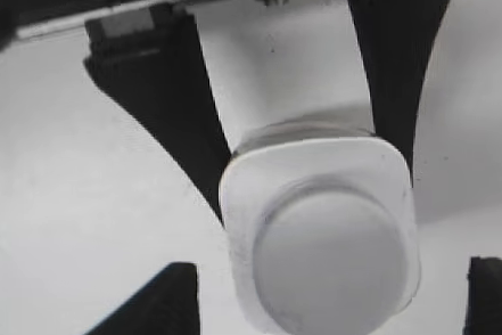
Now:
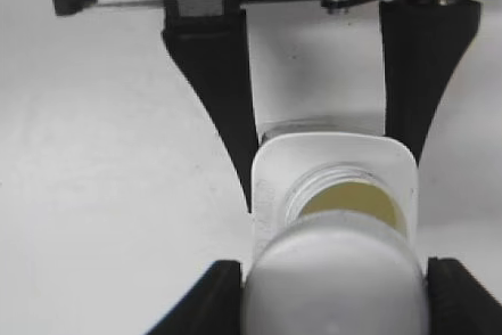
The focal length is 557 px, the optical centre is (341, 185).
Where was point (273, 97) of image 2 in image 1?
[254, 100]
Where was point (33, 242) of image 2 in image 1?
[36, 289]
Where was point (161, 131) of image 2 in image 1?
[144, 155]
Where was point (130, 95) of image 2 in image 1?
[105, 122]
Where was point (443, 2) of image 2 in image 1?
out of view
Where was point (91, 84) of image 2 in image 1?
[63, 118]
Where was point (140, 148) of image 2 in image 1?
[126, 176]
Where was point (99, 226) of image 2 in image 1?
[99, 263]
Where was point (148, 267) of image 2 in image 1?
hidden
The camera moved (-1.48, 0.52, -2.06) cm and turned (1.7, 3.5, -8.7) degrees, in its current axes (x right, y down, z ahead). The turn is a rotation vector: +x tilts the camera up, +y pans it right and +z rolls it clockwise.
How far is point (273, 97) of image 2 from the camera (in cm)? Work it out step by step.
Same point in image 1: (254, 100)
Lens distortion: small
Without the rotation = (254, 100) rotated by (-1.7, -3.5, 8.7) degrees = (232, 101)
Parallax in x = 232 - 273 = -41 px
Pixels from centre = 232 - 341 = -109 px
Depth = (focal length · move right - pixels from centre · move ahead) / parallax = (557 · (-1.48) - (-109) · (-2.06)) / (-41) = (-824.36 - 224.54) / (-41) = -1048.9 / (-41) = 25.6 cm
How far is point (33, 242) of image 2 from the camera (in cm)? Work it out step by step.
Same point in image 1: (36, 289)
Lens distortion: small
Without the rotation = (36, 289) rotated by (-1.7, -3.5, 8.7) degrees = (-26, 258)
Parallax in x = -26 - 33 = -59 px
Pixels from centre = -26 - 341 = -367 px
Depth = (focal length · move right - pixels from centre · move ahead) / parallax = (557 · (-1.48) - (-367) · (-2.06)) / (-59) = (-824.36 - 756.02) / (-59) = -1580.38 / (-59) = 26.8 cm
